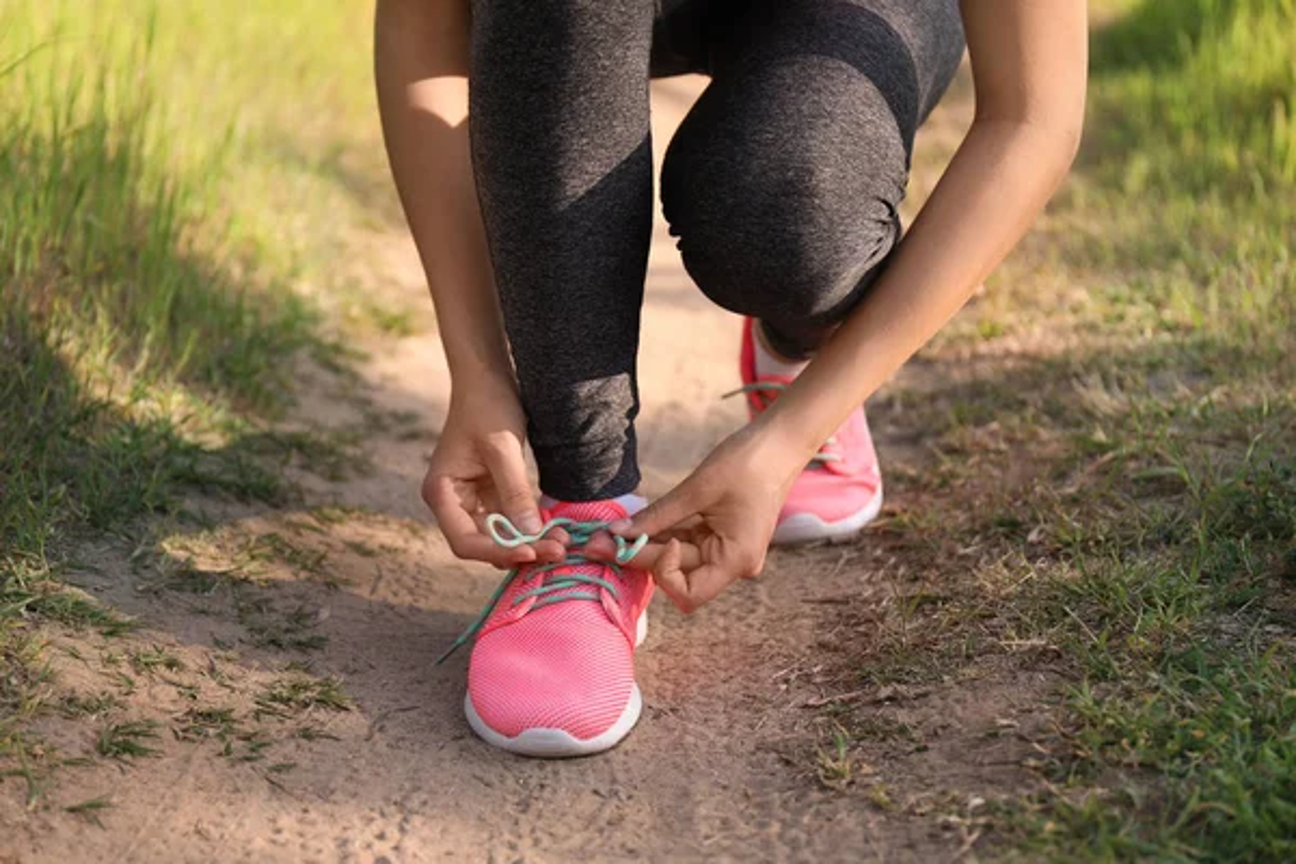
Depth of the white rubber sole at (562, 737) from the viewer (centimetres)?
128.4 centimetres
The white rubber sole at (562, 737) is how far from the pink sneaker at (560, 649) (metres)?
0.058 metres
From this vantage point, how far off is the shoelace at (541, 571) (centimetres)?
136.1 centimetres
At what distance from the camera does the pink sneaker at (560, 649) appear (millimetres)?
1318 millimetres
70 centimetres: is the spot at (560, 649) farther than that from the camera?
yes
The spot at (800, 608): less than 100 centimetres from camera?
no
